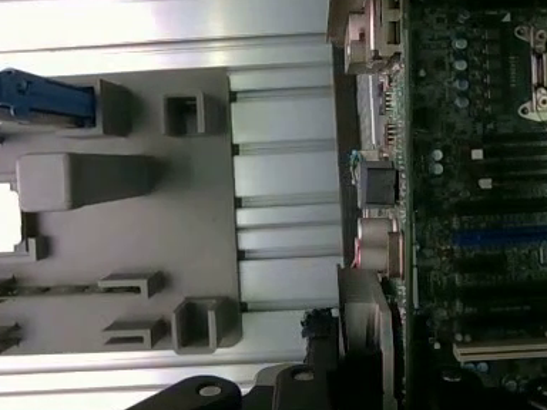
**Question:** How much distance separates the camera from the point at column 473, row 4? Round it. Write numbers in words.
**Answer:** thirty-seven centimetres

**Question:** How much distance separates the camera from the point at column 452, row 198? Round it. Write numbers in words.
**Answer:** thirty-nine centimetres

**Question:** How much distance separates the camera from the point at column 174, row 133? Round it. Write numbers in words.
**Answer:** thirty-nine centimetres

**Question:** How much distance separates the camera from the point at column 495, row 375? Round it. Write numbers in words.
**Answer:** thirty-nine centimetres

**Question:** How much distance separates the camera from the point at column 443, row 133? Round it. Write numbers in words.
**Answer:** thirty-nine centimetres

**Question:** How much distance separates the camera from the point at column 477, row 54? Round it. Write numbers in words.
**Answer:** thirty-eight centimetres

